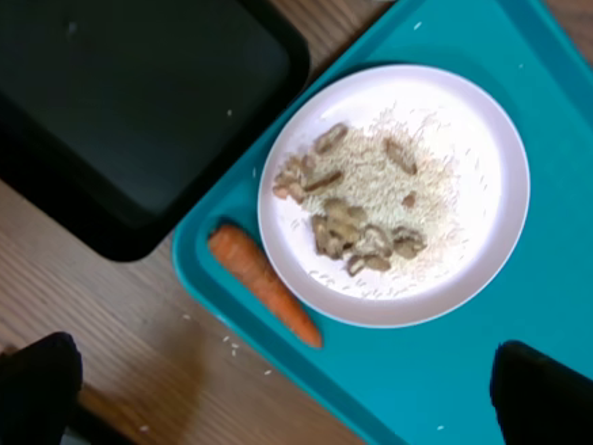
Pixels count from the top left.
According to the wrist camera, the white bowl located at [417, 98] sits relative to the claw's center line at 0.5 cm up.
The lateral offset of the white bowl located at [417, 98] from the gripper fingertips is 8.7 cm right.
